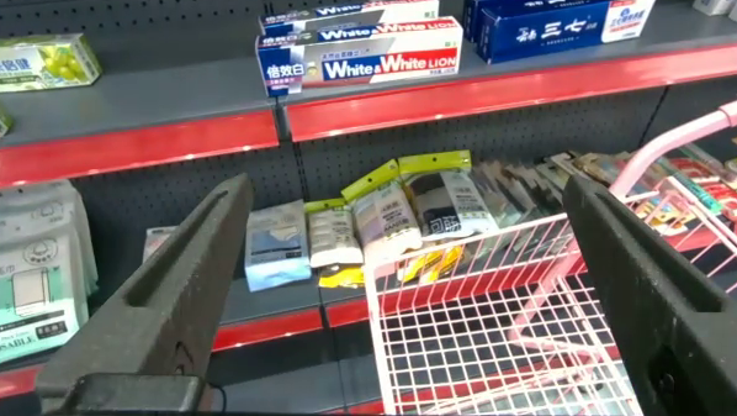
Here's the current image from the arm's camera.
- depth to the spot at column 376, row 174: 89.0 cm
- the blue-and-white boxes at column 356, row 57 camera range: 44.0 cm
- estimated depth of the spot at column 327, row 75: 44.9 cm
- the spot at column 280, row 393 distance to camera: 109.0 cm
